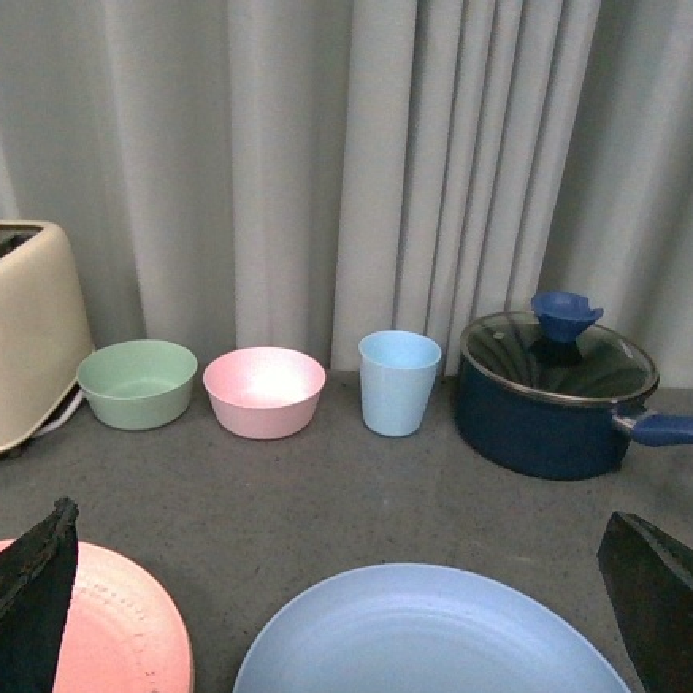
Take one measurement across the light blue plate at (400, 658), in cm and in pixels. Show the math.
True span: about 21.0 cm
Opposite edges: (243, 662), (608, 662)
Span in pixels = 608 - 243 = 365 px
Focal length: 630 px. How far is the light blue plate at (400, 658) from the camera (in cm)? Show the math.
Depth = focal length * true span / span in pixels = 630 * 21.0 / 365 = 36.2 cm
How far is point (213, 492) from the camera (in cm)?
52.7
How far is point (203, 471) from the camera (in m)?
0.55
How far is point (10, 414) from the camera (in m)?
0.54
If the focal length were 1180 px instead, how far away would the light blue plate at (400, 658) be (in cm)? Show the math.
Depth = focal length * true span / span in pixels = 1180 * 21.0 / 365 = 67.9 cm
